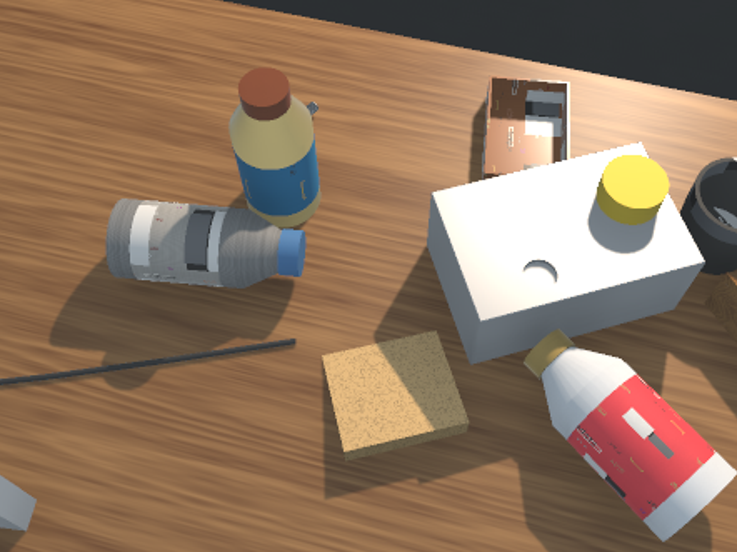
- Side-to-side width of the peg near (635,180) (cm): 4.0
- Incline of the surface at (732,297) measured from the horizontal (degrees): 89
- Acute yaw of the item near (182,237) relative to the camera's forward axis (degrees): 82
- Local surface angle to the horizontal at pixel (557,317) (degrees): 90
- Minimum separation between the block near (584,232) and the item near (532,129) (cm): 0.8
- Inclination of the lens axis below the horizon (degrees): 62
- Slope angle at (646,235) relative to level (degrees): 0
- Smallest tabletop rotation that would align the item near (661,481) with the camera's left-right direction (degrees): 51
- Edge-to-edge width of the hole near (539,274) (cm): 2.1
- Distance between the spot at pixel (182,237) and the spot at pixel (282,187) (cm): 7.1
